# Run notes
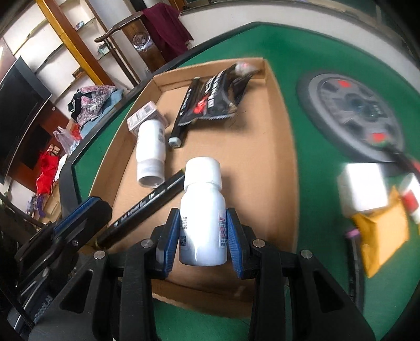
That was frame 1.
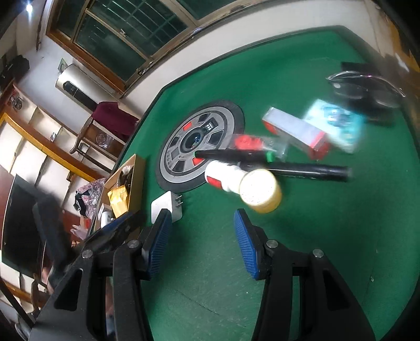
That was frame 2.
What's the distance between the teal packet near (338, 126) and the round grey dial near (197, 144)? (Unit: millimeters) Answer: 241
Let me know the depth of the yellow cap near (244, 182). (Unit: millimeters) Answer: 164
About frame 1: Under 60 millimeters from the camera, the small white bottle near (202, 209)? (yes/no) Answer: No.
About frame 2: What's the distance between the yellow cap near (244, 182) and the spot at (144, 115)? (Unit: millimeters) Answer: 629
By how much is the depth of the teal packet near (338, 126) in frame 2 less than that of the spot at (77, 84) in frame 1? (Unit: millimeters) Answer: 967
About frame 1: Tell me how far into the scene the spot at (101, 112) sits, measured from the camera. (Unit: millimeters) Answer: 1181
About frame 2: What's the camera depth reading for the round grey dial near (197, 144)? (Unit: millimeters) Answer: 307
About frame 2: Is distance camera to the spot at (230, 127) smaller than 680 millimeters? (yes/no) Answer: Yes.
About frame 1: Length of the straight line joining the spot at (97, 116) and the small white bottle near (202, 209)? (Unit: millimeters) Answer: 1509
